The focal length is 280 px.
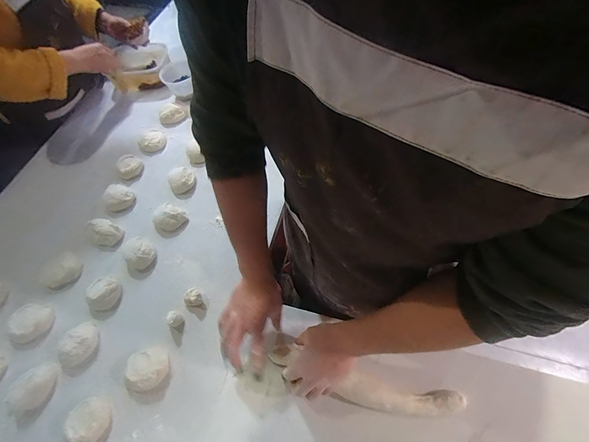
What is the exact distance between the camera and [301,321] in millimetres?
576

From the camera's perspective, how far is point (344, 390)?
0.50 meters

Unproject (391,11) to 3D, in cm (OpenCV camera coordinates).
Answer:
(4.8, -10.3, 14.0)

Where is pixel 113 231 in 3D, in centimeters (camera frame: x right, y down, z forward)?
(-44.0, 2.5, 69.0)

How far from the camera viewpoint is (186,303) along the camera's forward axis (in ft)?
1.97

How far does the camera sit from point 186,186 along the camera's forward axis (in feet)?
2.45

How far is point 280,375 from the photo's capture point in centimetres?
53.7

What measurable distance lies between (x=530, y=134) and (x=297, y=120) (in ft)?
0.49

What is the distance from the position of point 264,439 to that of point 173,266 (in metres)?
0.39

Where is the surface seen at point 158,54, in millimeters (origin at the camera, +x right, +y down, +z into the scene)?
(-483, -591, 1007)

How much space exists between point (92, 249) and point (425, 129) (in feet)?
2.51

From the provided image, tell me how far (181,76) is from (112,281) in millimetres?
675

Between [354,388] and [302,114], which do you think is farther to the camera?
[354,388]

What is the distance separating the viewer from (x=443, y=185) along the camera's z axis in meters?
0.18

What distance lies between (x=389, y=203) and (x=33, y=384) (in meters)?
0.72

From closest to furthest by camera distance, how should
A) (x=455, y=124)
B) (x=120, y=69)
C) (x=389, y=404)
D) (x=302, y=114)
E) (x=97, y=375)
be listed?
(x=455, y=124)
(x=302, y=114)
(x=389, y=404)
(x=97, y=375)
(x=120, y=69)

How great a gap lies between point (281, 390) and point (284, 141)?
0.47m

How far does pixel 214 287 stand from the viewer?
0.62 metres

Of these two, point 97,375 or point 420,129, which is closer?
point 420,129

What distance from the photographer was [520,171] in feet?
0.48

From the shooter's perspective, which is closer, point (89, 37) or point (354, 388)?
point (354, 388)

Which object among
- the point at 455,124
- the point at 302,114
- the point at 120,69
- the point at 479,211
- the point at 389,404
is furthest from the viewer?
the point at 120,69

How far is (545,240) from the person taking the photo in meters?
0.21
